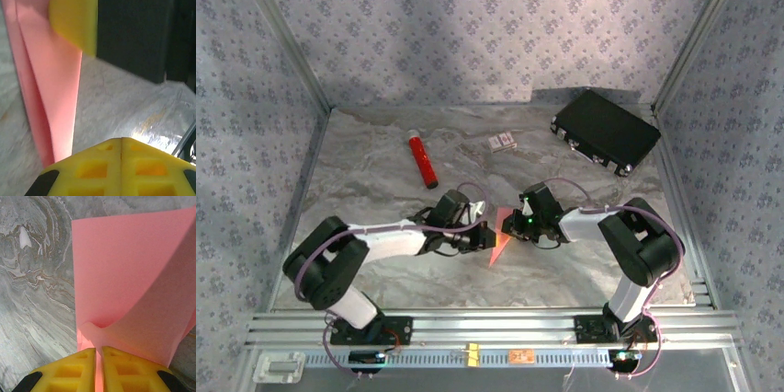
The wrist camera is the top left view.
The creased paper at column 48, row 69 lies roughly 6 centimeters from the fingertips.
